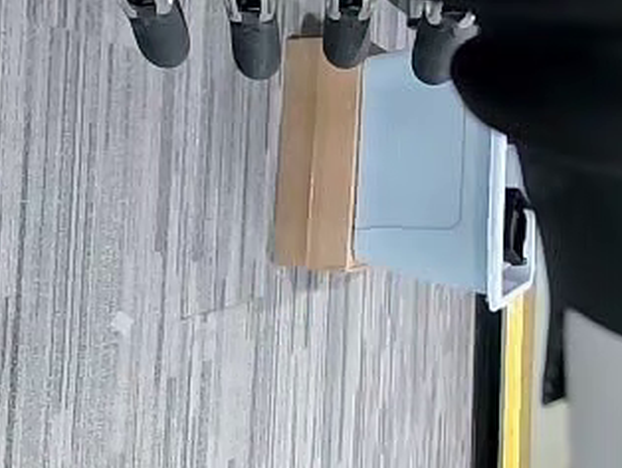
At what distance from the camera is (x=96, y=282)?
69.6cm

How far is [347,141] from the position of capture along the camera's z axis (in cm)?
90.9

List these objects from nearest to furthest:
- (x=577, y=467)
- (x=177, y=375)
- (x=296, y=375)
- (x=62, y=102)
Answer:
(x=577, y=467)
(x=62, y=102)
(x=177, y=375)
(x=296, y=375)

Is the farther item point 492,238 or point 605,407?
point 492,238

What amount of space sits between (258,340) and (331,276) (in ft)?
0.801

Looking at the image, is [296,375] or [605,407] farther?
[296,375]

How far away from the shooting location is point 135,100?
70.2cm

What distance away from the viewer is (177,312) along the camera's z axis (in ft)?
2.694

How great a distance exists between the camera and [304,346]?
1.136 meters

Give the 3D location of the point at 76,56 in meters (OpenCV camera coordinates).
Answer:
(-0.245, -0.185, 0.627)

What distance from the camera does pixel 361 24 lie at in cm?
16.5

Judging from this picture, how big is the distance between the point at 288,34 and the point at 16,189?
1.568ft

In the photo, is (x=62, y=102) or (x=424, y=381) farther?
(x=424, y=381)

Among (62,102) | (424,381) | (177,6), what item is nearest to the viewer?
(177,6)

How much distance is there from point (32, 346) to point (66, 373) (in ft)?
0.194

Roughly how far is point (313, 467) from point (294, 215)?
1.823ft

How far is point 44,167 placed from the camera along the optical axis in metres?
0.616

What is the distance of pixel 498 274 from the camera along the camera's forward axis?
88.1cm

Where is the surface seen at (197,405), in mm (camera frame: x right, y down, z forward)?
(-162, 240, 889)

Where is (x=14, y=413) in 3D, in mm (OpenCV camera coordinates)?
(-301, 181, 635)

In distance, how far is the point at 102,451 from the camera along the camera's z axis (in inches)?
29.34

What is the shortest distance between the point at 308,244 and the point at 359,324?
0.425 metres

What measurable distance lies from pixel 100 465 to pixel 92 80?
0.447 meters
